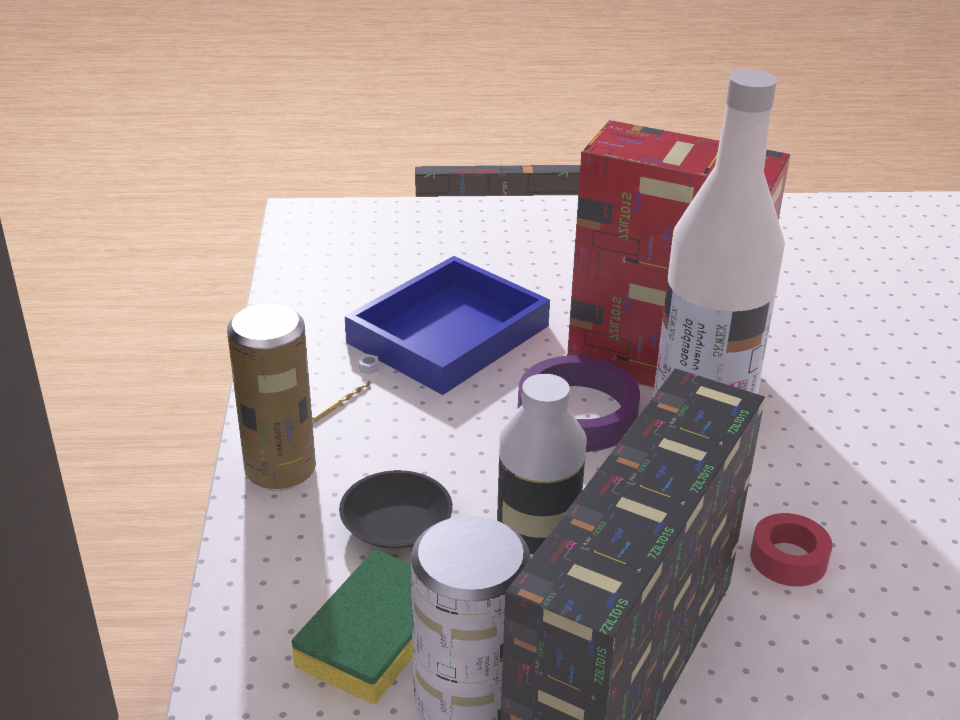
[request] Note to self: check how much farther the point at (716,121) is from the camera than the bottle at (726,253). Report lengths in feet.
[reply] 8.9
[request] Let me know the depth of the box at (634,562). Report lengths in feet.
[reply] 2.0
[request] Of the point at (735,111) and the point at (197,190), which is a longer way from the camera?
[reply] point at (197,190)
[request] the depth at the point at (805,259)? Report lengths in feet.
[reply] 3.9
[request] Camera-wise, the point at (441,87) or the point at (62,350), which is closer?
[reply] point at (62,350)
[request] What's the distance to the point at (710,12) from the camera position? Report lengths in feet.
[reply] 14.1
